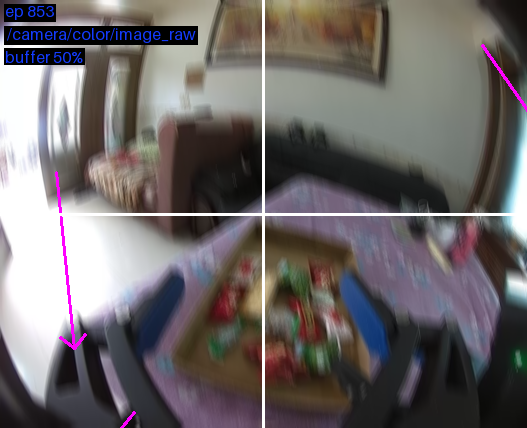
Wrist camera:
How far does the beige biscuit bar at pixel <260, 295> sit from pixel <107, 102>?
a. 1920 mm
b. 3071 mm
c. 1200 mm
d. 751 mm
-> b.
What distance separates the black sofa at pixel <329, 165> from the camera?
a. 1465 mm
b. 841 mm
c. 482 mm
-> a.
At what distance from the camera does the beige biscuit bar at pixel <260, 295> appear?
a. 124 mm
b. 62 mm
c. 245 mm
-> c.
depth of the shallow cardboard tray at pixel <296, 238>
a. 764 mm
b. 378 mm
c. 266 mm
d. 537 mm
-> b.
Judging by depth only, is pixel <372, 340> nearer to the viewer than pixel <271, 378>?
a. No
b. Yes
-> b.
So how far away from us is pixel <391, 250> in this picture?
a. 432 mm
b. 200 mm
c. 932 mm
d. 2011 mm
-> a.
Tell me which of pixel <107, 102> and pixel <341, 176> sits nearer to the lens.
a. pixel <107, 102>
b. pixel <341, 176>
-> b.
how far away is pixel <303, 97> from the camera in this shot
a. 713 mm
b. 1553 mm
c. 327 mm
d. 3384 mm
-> b.
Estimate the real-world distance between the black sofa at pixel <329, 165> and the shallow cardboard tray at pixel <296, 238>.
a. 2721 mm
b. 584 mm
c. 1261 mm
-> c.
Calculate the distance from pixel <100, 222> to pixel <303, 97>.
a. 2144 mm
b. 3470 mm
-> a.
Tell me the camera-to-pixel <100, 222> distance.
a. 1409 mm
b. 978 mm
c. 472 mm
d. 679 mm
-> a.
